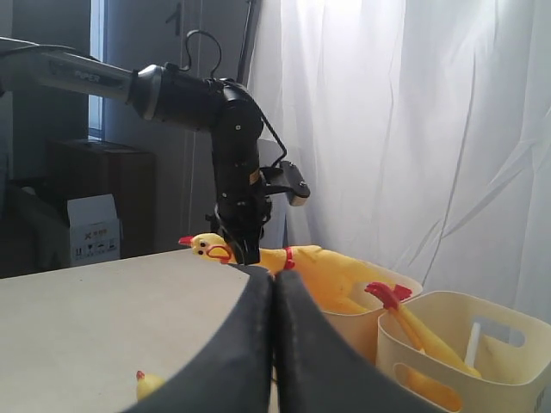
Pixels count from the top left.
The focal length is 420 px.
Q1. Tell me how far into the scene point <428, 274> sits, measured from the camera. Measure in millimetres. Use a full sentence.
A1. The distance between the lens and point <428, 274> is 879 mm.

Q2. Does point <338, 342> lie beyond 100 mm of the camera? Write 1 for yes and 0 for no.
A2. 0

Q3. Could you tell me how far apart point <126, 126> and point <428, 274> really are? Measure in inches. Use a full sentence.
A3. Between point <126, 126> and point <428, 274>, the distance is 73.5 in.

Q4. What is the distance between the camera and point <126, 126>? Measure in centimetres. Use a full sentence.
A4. The camera sees point <126, 126> at a depth of 229.0 cm.

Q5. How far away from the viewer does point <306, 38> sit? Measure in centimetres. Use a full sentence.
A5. Along the camera's viewing axis, point <306, 38> is 114.6 cm out.

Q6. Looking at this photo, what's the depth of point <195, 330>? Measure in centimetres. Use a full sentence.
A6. From the lens, point <195, 330> is about 75.3 cm away.

